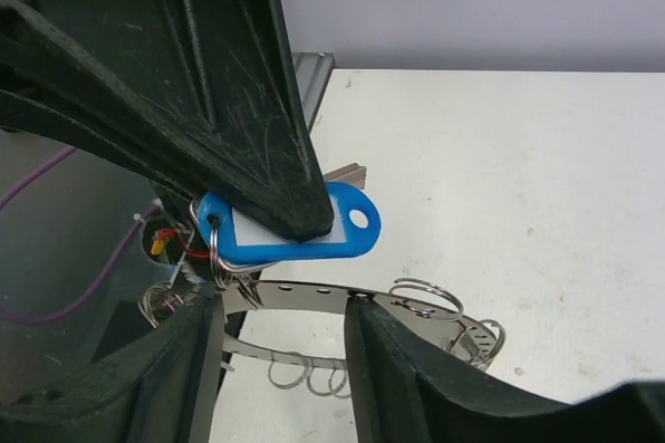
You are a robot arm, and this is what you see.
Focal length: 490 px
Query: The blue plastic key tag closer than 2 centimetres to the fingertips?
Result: No.
